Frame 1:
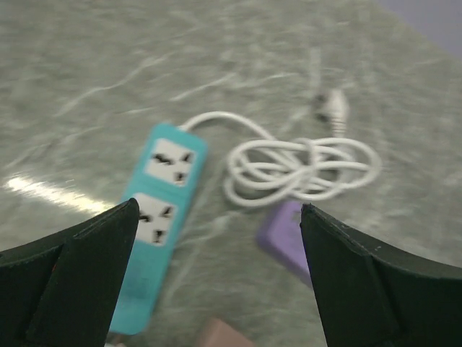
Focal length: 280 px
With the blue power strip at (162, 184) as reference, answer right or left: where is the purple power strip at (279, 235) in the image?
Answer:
Right.
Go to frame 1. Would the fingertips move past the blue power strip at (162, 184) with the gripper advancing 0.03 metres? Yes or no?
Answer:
No.
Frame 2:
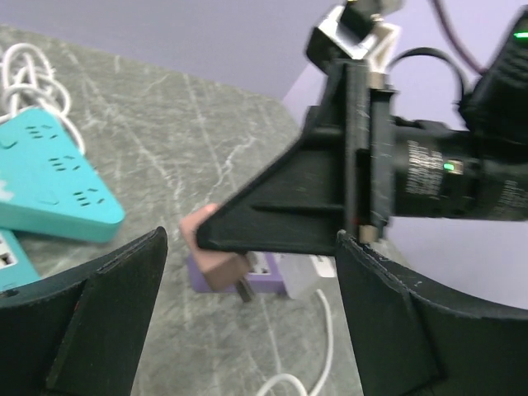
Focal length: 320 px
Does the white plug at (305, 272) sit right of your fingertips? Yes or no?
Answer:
Yes.
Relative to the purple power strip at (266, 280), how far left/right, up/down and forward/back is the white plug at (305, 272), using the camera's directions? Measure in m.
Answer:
Right: 0.046 metres, up: 0.013 metres, back: 0.012 metres.
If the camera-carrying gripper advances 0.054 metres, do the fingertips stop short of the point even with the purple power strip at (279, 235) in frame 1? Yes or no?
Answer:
No.
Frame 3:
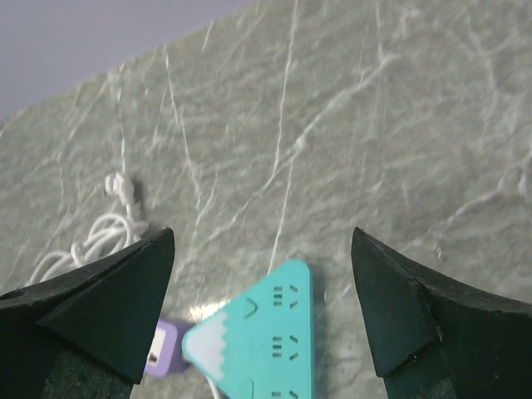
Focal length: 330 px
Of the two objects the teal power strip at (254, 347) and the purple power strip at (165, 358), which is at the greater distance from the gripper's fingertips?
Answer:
The purple power strip.
